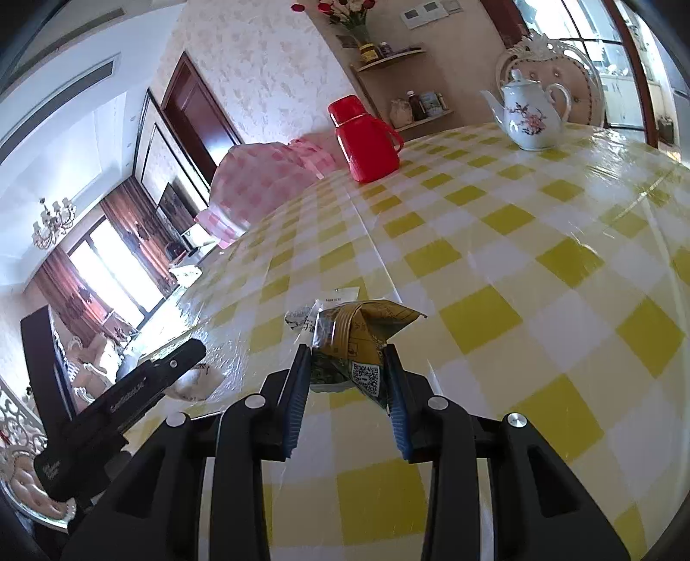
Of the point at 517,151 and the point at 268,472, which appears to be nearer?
the point at 268,472

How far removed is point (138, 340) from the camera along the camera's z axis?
11.523 ft

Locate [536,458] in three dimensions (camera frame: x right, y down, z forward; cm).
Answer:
(5.1, 4.6, 4.6)

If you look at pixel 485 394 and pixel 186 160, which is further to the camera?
pixel 186 160

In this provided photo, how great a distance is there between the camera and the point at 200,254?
3.17 meters

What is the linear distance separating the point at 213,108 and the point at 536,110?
226.0 cm

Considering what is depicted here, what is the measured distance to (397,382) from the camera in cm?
8.7

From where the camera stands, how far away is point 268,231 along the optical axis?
0.76 meters

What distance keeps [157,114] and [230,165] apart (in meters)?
1.99

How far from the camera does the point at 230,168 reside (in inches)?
47.34

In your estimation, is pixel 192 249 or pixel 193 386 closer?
pixel 193 386

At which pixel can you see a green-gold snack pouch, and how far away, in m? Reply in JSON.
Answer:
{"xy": [358, 341], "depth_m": 0.109}

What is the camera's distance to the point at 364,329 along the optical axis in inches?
4.44

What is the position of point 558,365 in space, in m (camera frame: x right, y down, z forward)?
(0.145, 0.054, 0.133)

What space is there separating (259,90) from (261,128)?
10.96 inches

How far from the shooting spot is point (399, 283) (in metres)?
0.29

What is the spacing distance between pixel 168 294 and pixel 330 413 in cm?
550.1

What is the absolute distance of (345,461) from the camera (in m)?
0.16
